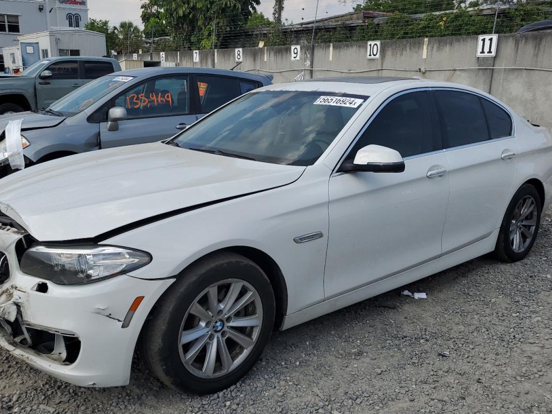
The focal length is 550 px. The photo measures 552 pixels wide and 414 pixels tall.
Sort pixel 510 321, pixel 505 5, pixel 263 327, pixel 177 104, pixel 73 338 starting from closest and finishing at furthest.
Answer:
pixel 73 338
pixel 263 327
pixel 510 321
pixel 177 104
pixel 505 5

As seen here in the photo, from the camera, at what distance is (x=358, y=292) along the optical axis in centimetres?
361

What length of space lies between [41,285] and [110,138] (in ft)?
12.8

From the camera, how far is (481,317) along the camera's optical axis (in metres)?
4.04

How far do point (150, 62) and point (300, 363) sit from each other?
65.7 feet

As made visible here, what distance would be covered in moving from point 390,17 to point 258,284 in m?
14.8

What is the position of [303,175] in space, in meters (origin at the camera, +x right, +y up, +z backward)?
(0.16, 0.18, -3.28)

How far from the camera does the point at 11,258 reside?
2.69m

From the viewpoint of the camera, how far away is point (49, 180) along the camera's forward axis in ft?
10.6

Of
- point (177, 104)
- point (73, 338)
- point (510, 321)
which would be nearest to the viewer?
point (73, 338)

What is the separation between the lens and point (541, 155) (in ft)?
16.7

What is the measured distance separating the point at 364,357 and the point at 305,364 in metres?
0.39

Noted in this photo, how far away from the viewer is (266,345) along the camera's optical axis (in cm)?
344

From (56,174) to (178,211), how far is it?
1070 millimetres

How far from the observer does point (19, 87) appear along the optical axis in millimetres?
12167

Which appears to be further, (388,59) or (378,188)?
(388,59)

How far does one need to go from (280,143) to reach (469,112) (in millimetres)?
1763

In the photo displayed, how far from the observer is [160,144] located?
427cm

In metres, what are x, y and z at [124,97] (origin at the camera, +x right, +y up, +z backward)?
(-1.79, 1.28, -6.49)

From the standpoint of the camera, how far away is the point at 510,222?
487 centimetres

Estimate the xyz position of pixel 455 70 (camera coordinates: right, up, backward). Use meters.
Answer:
(4.17, 3.16, -13.08)

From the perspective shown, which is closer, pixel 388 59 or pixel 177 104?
pixel 177 104

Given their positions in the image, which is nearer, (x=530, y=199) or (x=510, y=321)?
(x=510, y=321)
